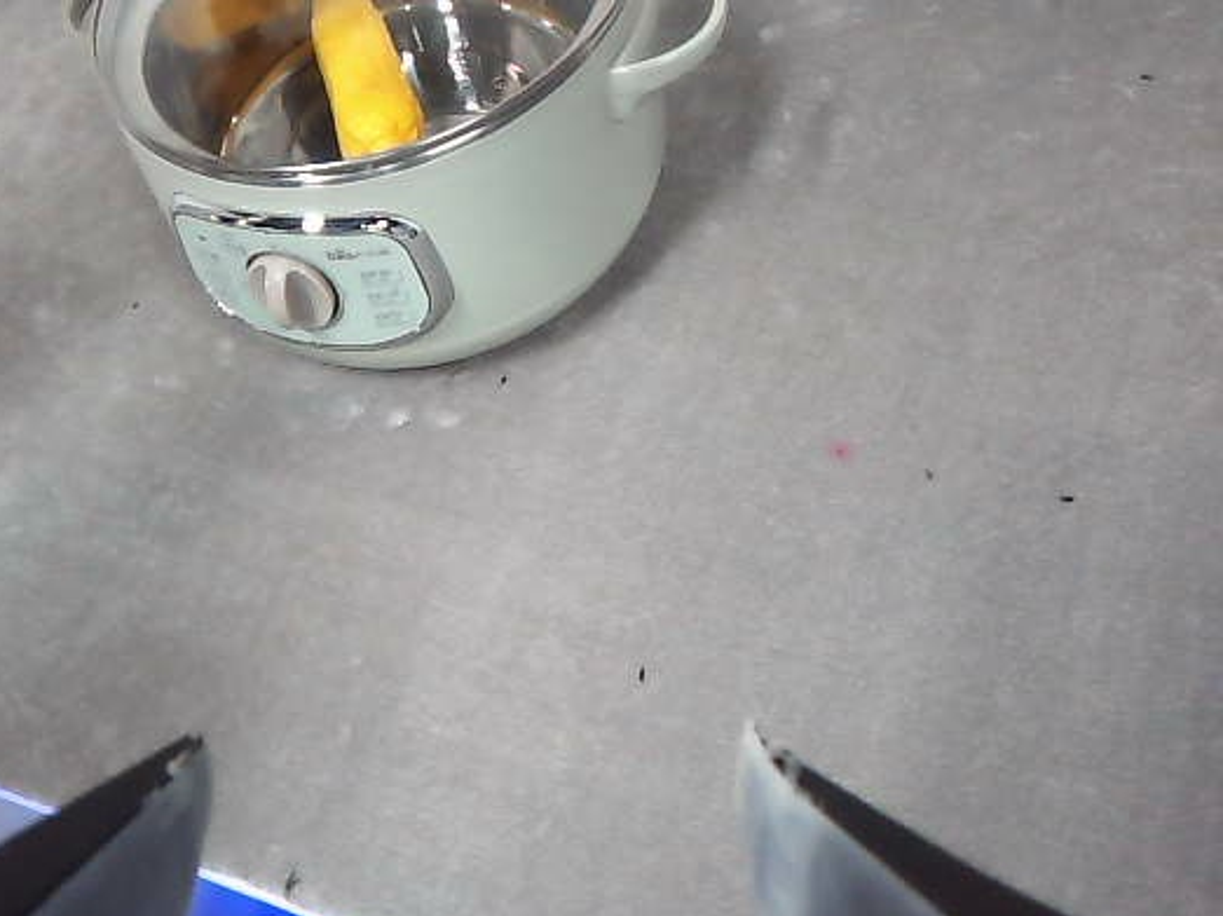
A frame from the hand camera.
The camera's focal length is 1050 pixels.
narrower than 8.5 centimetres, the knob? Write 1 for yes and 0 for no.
1
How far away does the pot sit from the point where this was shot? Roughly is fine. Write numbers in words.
Forty-two centimetres
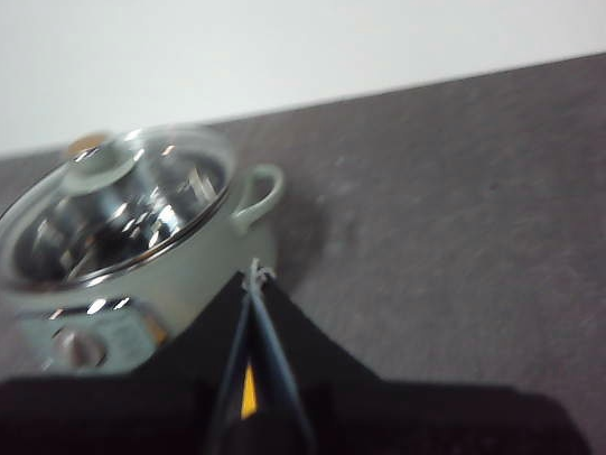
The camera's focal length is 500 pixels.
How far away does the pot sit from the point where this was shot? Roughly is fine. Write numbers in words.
Fifty-four centimetres
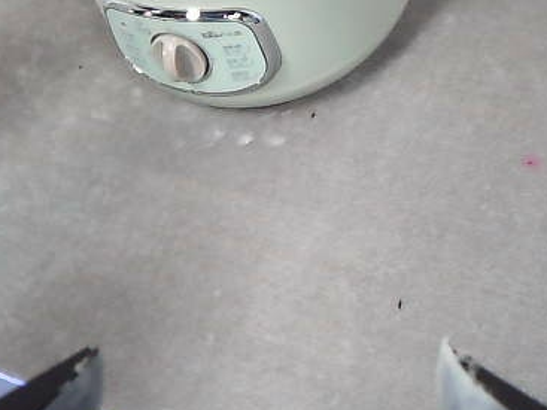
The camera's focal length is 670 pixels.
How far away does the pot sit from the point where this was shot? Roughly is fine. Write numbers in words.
Forty-two centimetres
